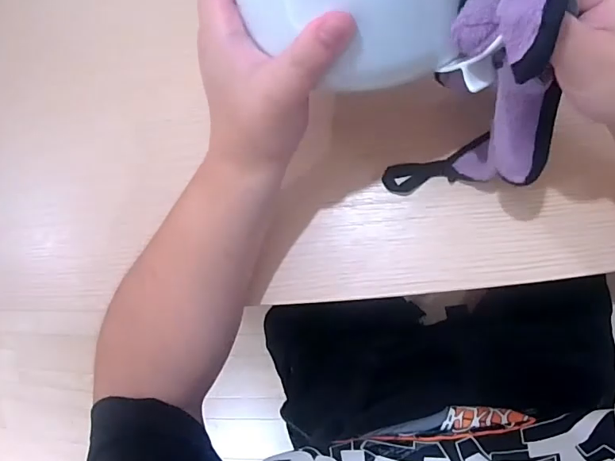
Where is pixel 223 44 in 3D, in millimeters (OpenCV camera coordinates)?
(-49, -97, 247)

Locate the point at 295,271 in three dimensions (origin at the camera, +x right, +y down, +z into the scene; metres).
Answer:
(-0.009, 0.029, 0.351)

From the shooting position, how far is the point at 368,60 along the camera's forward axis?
0.771 ft

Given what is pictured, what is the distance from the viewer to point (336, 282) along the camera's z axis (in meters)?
0.34

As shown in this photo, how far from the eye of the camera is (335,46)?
0.21 meters

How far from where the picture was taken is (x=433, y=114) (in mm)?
354

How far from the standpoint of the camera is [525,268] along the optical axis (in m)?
0.32

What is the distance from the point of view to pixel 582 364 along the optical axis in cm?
52.5

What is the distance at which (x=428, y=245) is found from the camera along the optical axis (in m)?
0.33

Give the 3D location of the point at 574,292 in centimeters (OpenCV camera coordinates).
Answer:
(37.3, 9.2, 61.4)

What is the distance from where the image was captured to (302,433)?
0.59 metres

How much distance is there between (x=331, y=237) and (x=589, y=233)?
18.7cm

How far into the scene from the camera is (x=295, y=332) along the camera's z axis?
0.64 metres
